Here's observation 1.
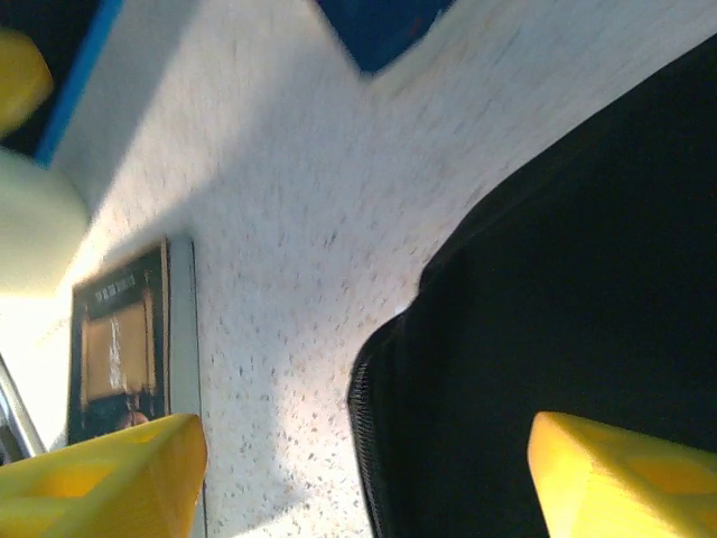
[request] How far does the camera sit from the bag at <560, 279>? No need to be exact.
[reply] around 16 cm
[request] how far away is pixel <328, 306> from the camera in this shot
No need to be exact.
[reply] around 25 cm
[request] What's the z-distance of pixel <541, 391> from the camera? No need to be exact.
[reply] around 15 cm
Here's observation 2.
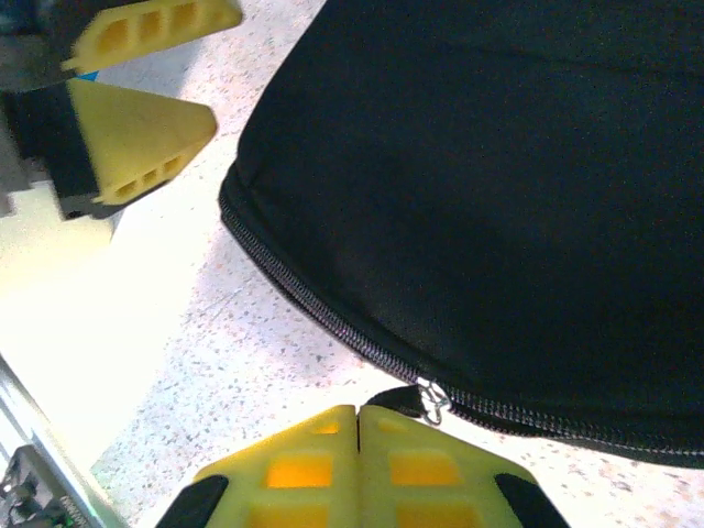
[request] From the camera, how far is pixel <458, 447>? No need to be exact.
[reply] around 7 cm
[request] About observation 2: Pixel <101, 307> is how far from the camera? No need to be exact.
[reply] around 38 cm
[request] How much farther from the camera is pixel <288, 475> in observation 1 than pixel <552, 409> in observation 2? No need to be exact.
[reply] 11 cm
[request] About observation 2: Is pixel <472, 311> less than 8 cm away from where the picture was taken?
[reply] nope
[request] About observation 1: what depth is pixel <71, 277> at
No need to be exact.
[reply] around 41 cm
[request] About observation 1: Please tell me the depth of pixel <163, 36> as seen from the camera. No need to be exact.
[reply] around 40 cm
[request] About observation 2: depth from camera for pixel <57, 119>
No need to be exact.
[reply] around 17 cm
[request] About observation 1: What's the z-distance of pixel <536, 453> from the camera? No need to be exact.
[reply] around 9 cm
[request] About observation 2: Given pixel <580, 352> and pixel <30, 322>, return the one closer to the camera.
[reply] pixel <580, 352>
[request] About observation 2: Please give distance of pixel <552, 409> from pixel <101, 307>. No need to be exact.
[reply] around 37 cm
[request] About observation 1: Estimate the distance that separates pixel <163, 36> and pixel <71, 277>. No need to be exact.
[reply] around 24 cm
